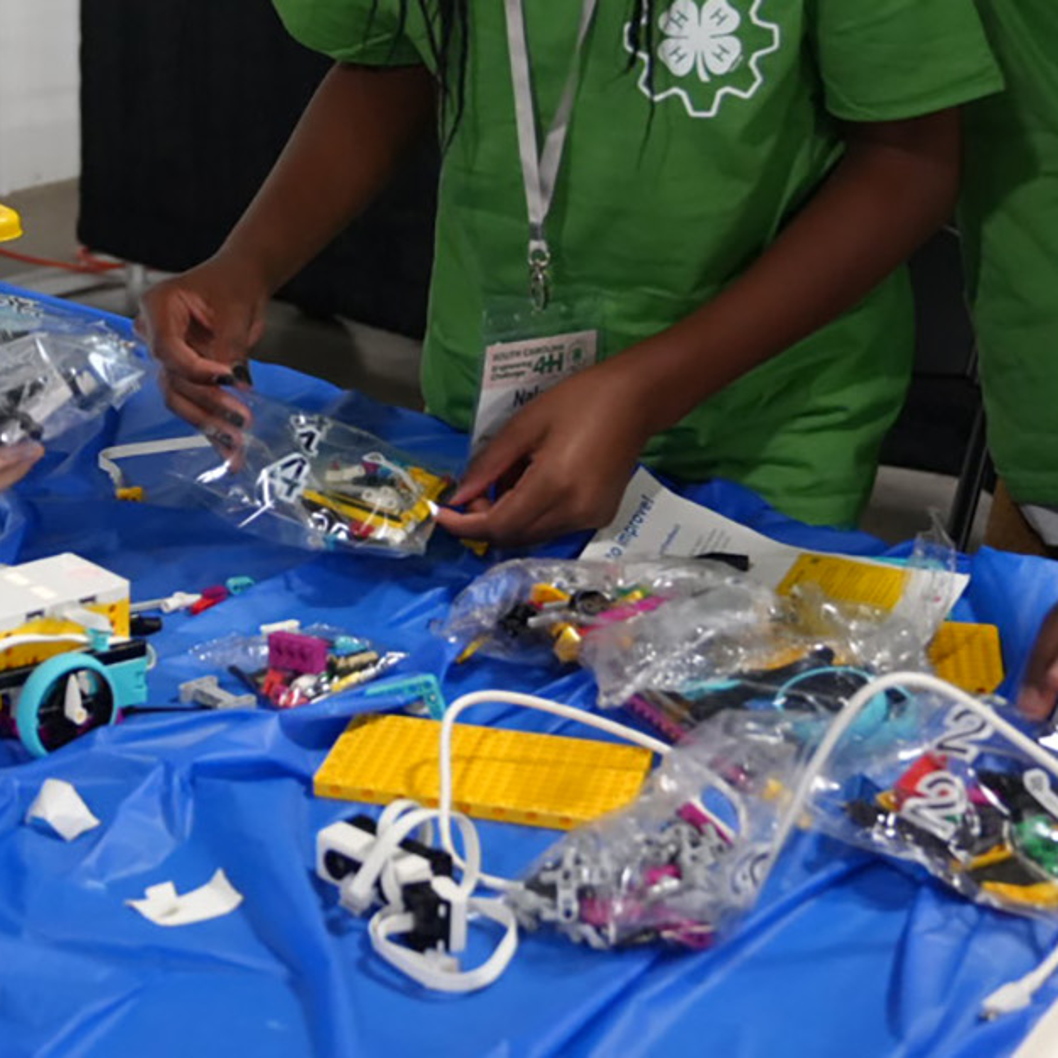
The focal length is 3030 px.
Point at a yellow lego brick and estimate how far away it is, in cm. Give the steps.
Location: (484, 771)
Edge pixels: (322, 764), (644, 782)
Apparent size = √((644 - 322)² + (782 - 764)²) = 323 px
Physical size ≈ 14.7 cm
Distance = focal length · physical size / apparent size = 3030 · 14.7 / 323 = 137.9 cm
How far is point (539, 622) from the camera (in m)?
1.502
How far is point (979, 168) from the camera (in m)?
1.658
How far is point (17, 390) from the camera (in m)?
1.648
